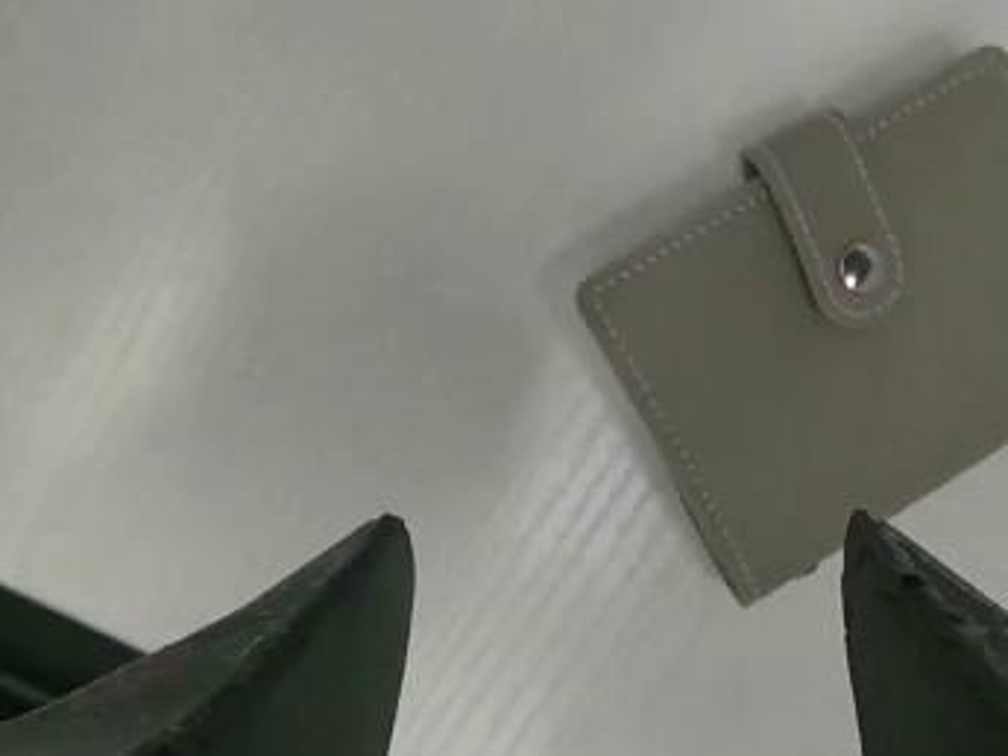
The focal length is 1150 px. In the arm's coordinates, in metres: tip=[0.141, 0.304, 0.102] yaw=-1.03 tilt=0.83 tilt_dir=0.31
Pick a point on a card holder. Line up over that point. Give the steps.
Card holder: pixel (901, 294)
Where the gripper would land: (531, 452)
Error right in the picture ≈ 0.073 m
Error up in the picture ≈ 0.033 m
Picture right, in the arm's axes = (cos(yaw), sin(yaw)) = (cos(-1.03), sin(-1.03)) = (0.515, -0.857)
Picture up, in the arm's axes = (-sin(yaw), cos(yaw)) = (0.857, 0.515)
Move = error right × picture right + error up × picture up = 0.073 × (0.515, -0.857) + 0.033 × (0.857, 0.515) = (0.066, -0.046) m
Target = tip + move = (0.141, 0.304) + (0.066, -0.046) = (0.207, 0.258) m
Distance to move = √(0.066² + (-0.046)²) = 0.080 m
Already lined up (within 0.02 m)? 0.080 ≥ 0.02, so no
